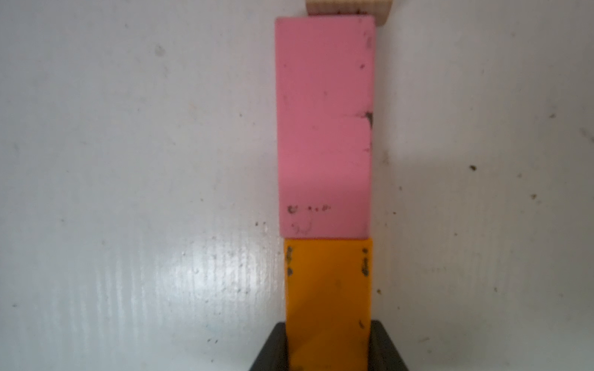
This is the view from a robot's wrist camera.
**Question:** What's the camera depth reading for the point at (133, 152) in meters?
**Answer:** 0.101 m

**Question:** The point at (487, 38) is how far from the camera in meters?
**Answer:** 0.084 m

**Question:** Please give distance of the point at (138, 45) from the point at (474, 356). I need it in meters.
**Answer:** 0.174 m

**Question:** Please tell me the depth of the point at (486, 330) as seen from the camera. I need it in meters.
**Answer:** 0.096 m

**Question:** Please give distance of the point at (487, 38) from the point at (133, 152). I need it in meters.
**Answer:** 0.134 m

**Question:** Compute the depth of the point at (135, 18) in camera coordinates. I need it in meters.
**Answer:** 0.096 m

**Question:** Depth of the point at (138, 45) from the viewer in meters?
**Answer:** 0.097 m

